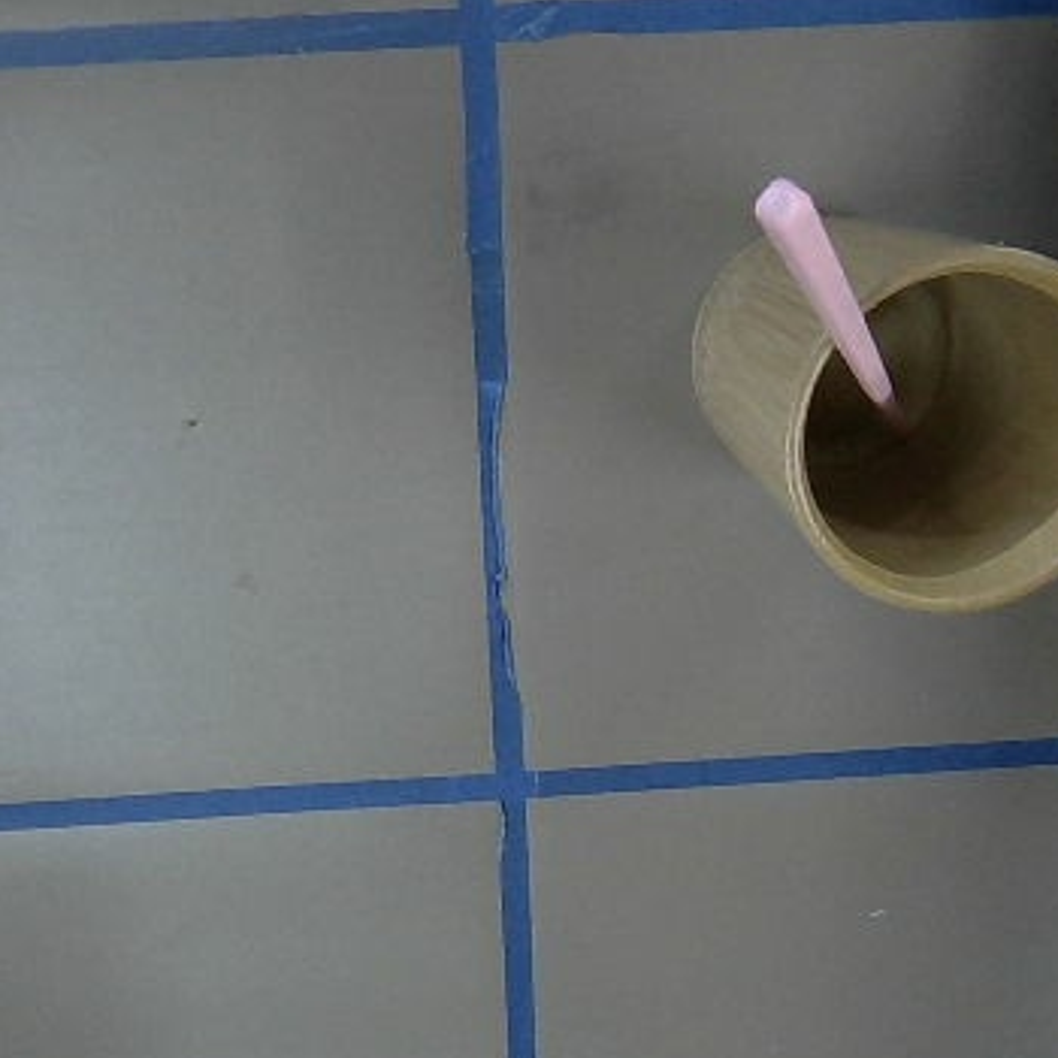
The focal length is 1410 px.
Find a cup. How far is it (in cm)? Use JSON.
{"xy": [953, 512], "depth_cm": 36.5}
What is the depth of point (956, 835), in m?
0.487
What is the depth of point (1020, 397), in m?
0.363
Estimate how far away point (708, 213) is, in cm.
41.5
